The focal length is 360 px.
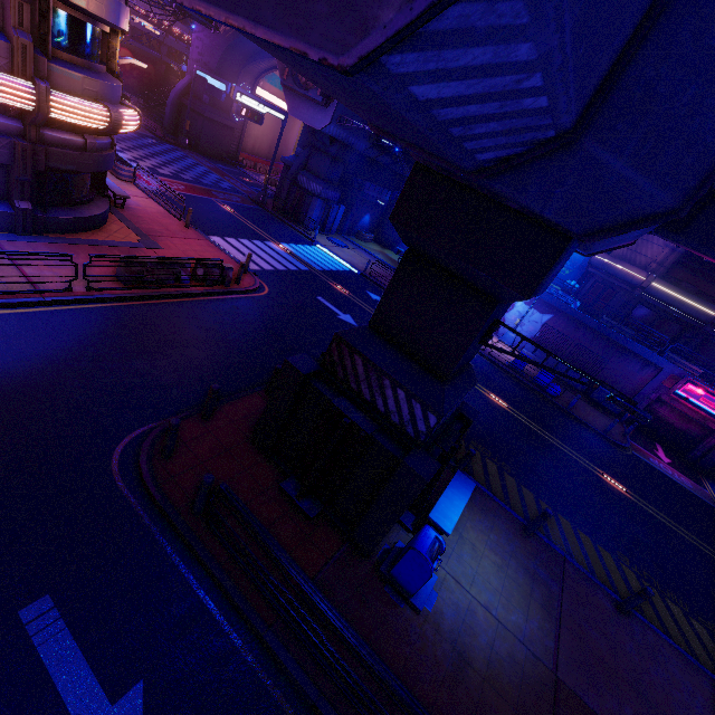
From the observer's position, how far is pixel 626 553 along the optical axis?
496 inches

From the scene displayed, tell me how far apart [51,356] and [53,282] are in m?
2.94

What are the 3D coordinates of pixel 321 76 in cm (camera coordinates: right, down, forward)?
(-30, -236, 300)

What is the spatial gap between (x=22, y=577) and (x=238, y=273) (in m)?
12.8

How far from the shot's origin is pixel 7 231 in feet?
39.5

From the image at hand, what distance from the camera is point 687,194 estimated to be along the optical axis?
4.41m

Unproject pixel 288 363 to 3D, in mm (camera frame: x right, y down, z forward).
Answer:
(-1541, 138, 8016)

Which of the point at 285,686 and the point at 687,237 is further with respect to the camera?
the point at 687,237

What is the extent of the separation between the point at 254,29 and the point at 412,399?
607 cm

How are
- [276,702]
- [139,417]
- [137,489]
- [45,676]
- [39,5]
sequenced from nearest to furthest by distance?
[45,676], [276,702], [137,489], [139,417], [39,5]

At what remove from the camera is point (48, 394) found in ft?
26.5

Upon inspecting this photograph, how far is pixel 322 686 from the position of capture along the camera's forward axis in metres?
5.76

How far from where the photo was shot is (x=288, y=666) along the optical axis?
5.79m

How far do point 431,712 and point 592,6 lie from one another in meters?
9.18

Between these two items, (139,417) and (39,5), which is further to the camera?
(39,5)

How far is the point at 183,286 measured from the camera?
46.1ft

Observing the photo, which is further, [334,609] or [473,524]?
[473,524]

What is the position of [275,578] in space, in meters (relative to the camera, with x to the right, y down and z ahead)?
(-1.56, 4.19, 6.79)

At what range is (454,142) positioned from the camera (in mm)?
3387

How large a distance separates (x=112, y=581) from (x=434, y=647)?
5.98m

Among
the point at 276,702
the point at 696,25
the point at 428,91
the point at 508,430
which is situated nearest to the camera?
the point at 428,91

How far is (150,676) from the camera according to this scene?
5168 millimetres

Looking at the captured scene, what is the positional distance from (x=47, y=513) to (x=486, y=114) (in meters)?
8.69
